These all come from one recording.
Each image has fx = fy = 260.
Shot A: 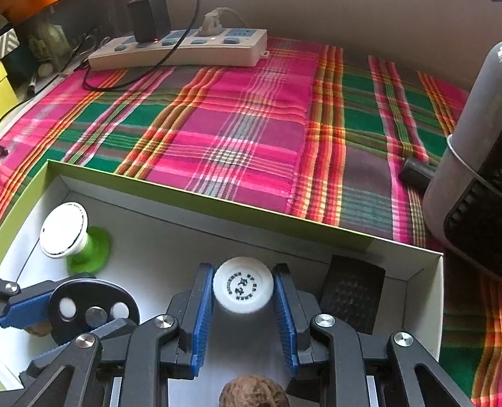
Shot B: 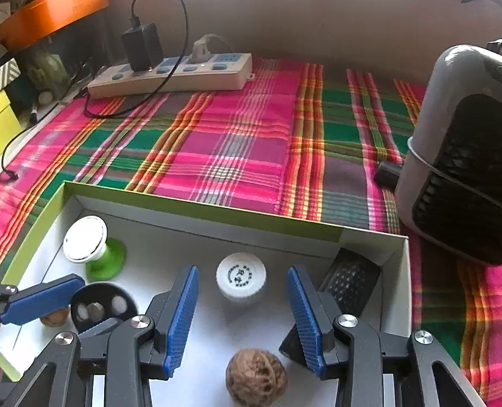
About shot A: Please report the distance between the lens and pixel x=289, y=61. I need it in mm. 278 mm
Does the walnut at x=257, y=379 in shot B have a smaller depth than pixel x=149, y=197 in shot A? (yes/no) yes
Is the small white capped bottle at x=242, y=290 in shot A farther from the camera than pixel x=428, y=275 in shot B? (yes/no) no
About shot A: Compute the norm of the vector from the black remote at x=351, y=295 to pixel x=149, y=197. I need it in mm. 110 mm
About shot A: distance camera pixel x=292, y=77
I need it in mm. 251 mm
